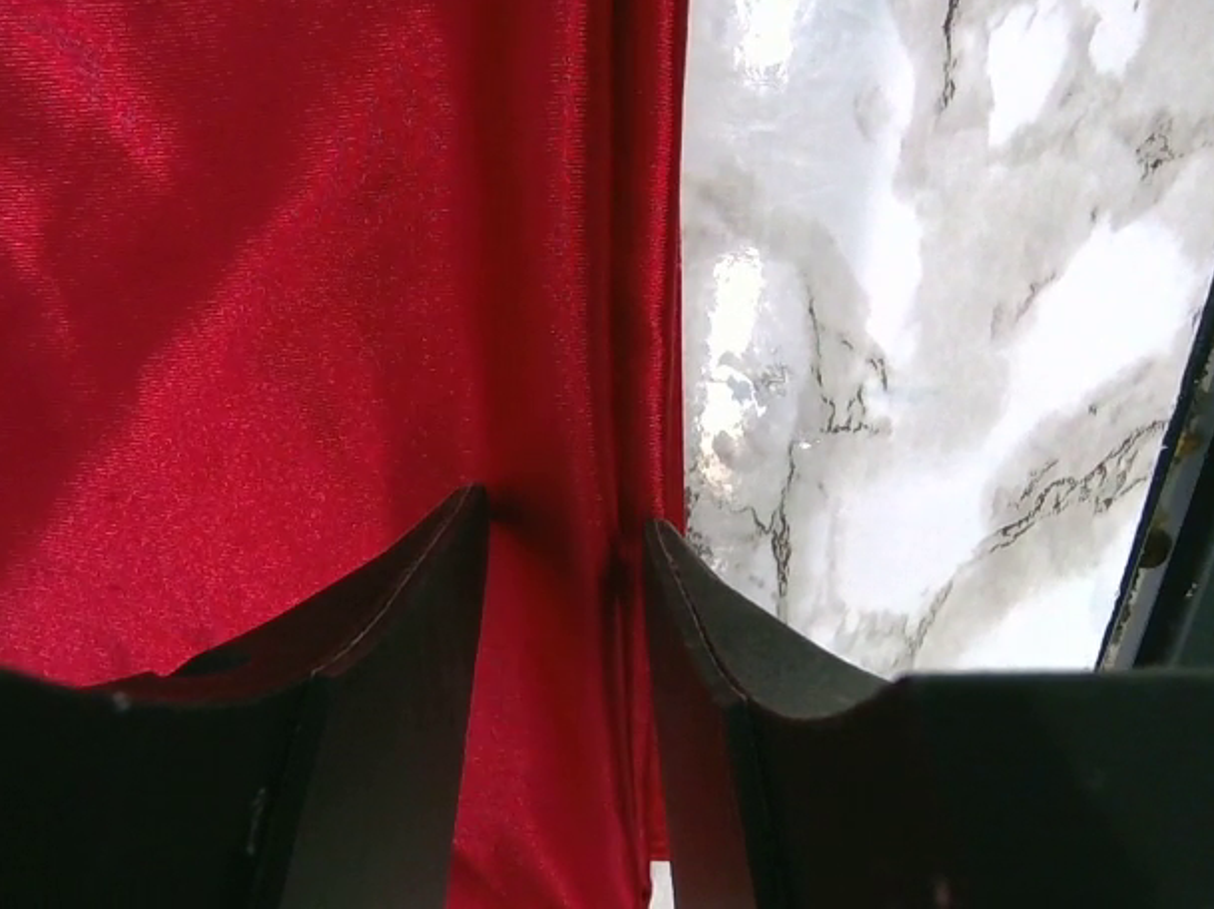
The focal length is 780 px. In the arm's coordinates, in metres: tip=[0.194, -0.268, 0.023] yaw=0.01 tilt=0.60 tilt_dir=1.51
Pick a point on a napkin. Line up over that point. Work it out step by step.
Napkin: pixel (248, 311)
Going straight down, the gripper lands at: (557, 538)
Gap right in the image ≈ -0.054 m
Gap up in the image ≈ 0.044 m
Image right, in the arm's axes = (cos(yaw), sin(yaw)) = (cos(0.01), sin(0.01)) = (1.000, 0.010)
Image up, in the arm's axes = (-sin(yaw), cos(yaw)) = (-0.010, 1.000)
Move = gap right * image right + gap up * image up = -0.054 * (1.000, 0.010) + 0.044 * (-0.010, 1.000) = (-0.054, 0.043) m
Target = tip + move = (0.194, -0.268) + (-0.054, 0.043) = (0.140, -0.225) m
Distance to move = sqrt((-0.054)^2 + 0.043^2) = 0.069 m
Lined up already (within 0.02 m)? 0.069 >= 0.02, so no
